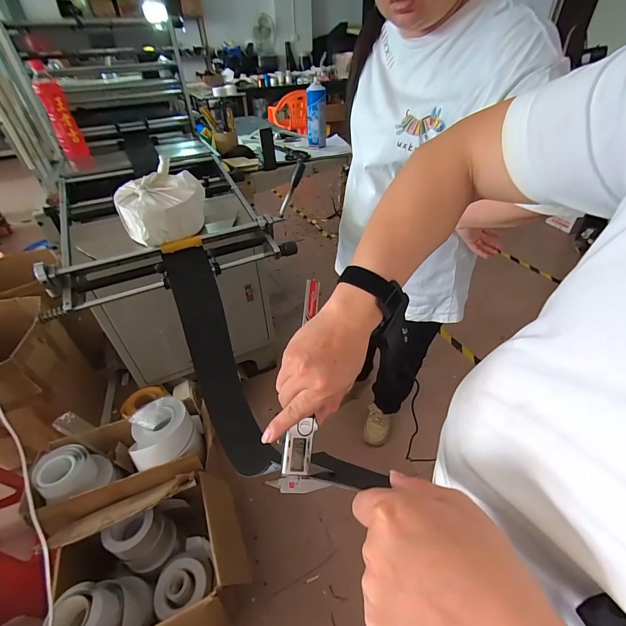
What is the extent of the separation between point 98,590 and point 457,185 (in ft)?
3.544

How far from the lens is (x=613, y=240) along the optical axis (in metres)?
0.221

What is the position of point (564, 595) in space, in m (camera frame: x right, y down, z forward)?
(0.173, 0.194, 0.223)

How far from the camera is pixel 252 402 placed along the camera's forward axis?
146.1 cm

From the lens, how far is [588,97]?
0.803 ft

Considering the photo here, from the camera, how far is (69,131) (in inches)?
36.59

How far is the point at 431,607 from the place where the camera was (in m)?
0.169

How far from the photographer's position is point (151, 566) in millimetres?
900

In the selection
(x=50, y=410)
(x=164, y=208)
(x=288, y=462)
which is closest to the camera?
(x=288, y=462)

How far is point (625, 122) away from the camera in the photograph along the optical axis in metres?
0.232

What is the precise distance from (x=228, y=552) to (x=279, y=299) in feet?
4.404

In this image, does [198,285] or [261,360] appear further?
[261,360]

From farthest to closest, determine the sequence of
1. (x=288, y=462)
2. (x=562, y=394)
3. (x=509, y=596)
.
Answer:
(x=288, y=462)
(x=562, y=394)
(x=509, y=596)

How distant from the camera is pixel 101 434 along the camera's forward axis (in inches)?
38.85

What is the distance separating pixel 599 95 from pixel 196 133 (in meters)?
1.171

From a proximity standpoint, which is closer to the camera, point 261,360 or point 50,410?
point 50,410

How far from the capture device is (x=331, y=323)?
0.340 meters

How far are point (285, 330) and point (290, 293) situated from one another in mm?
240

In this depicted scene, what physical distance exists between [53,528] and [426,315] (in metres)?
1.108

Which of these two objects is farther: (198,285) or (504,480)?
(198,285)

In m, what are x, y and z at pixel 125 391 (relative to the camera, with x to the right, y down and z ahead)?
(-0.912, 0.384, 1.573)

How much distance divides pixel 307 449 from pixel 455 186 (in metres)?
0.311

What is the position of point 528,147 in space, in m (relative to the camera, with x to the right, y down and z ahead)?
(0.188, -0.144, 0.282)
